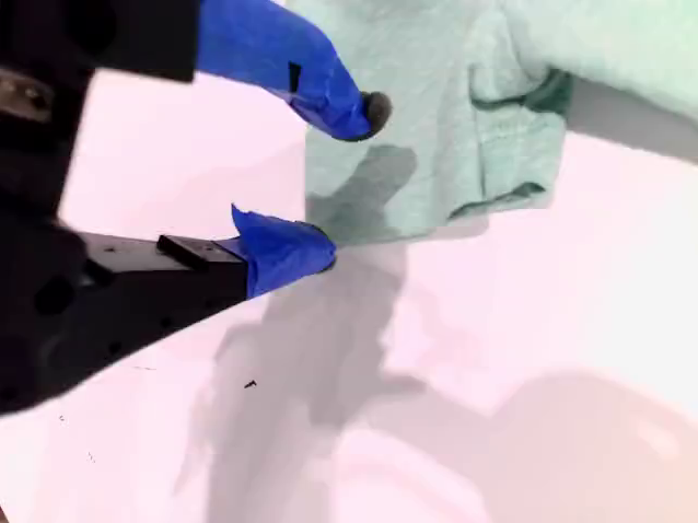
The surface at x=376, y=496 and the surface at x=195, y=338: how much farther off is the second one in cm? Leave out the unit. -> 6.9
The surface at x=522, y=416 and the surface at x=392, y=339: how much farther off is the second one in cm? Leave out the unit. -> 2.8
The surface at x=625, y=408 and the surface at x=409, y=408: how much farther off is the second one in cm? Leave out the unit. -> 3.1
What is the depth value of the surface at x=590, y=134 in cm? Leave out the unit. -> 11.3
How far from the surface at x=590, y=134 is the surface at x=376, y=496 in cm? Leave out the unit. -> 11.5
